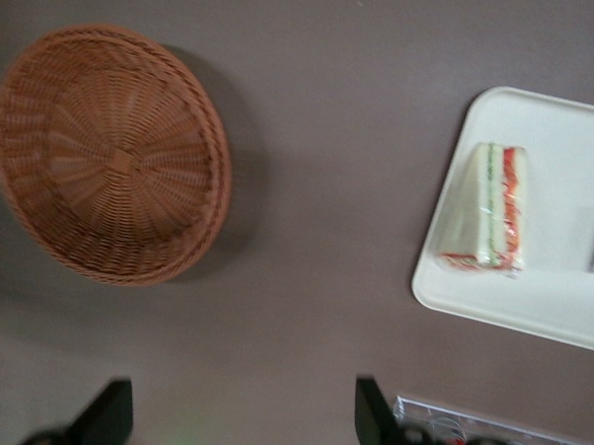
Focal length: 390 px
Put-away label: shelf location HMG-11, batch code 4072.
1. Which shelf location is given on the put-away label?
The shelf location is HMG-11.
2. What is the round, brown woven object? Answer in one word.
Basket
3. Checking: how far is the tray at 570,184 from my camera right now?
Measured from the camera, the tray at 570,184 is 43.0 centimeters away.
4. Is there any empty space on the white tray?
Yes, much of the white tray is empty.
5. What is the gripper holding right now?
Nothing
